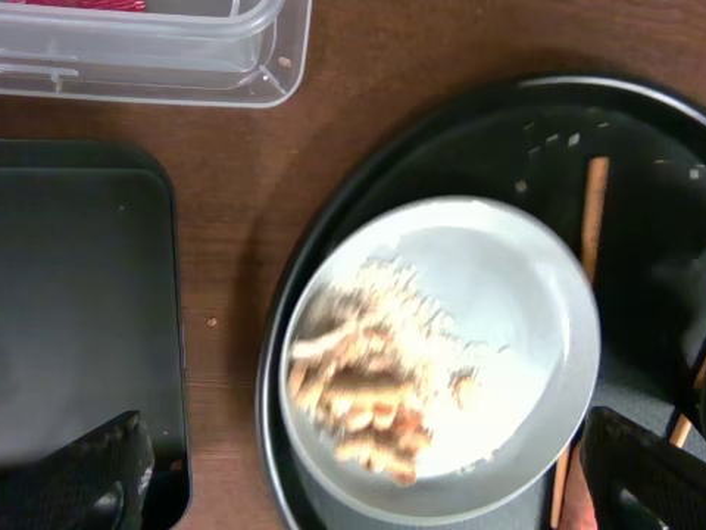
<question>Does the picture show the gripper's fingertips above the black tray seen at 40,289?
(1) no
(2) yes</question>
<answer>1</answer>
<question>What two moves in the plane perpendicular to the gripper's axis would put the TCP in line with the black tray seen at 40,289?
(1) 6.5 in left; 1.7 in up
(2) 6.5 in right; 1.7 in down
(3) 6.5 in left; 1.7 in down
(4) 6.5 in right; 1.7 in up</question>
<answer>3</answer>
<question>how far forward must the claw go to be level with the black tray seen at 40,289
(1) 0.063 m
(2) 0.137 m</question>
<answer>2</answer>
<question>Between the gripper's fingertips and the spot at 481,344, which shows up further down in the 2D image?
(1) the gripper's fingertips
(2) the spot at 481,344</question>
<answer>1</answer>
